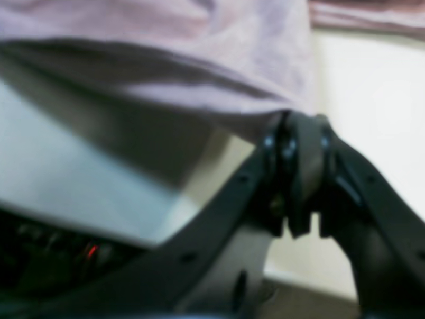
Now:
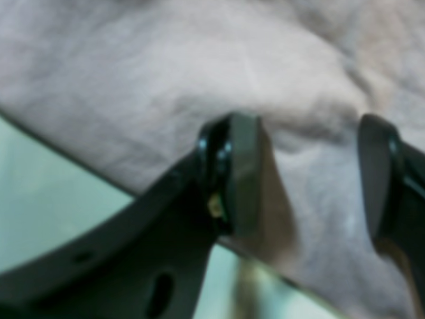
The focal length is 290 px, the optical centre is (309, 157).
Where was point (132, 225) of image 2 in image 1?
on the gripper
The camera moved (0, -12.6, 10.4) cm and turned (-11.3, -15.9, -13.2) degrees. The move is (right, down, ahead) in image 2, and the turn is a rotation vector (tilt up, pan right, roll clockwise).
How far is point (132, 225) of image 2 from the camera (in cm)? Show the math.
Same point in image 1: it moves with the camera, so can't triangulate
Estimated depth ≈ 6.4 cm
